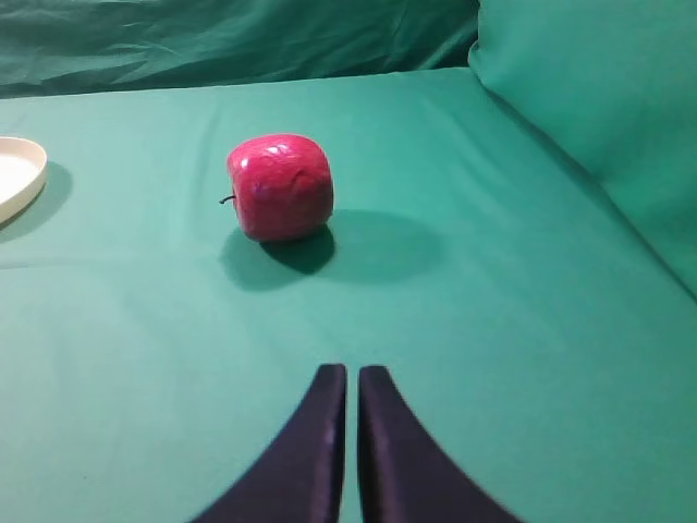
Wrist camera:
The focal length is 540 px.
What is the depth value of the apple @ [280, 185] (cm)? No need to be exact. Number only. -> 35
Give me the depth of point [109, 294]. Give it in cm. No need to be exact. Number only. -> 37
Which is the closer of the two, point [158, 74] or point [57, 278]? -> point [57, 278]
